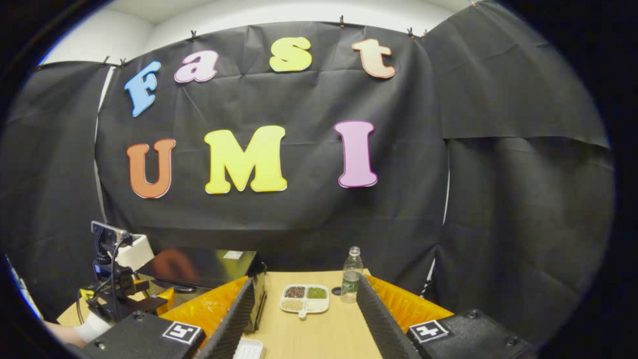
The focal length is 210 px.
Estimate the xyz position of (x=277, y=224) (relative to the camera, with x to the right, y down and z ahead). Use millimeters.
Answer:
(-171, 211, 840)

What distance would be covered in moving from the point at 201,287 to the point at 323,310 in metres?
0.36

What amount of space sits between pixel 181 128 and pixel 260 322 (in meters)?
0.92

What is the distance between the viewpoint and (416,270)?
0.90 meters

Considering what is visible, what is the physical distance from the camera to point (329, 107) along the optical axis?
848 mm

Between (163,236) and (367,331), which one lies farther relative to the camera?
(163,236)

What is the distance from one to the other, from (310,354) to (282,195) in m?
0.66

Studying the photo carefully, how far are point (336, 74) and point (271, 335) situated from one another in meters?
1.12

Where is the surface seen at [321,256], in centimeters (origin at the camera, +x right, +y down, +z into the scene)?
(1.7, 37.9, 85.9)

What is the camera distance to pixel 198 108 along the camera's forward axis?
77.4cm

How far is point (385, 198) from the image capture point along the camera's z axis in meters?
0.87

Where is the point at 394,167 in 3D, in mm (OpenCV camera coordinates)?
(327, -62, 870)

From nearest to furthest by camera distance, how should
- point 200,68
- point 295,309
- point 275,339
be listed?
point 275,339 < point 295,309 < point 200,68

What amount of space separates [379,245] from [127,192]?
131.3cm

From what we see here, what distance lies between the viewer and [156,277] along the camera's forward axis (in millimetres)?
355

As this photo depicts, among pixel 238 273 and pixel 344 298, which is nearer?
pixel 238 273

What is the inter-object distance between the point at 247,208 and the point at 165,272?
1.546ft

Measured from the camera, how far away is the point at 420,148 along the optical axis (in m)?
0.87

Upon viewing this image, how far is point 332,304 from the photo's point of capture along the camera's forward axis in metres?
0.54

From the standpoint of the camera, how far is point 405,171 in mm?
872

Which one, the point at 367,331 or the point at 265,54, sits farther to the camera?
the point at 265,54

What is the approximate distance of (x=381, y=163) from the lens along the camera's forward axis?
86.6 centimetres

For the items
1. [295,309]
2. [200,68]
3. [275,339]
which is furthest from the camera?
[200,68]
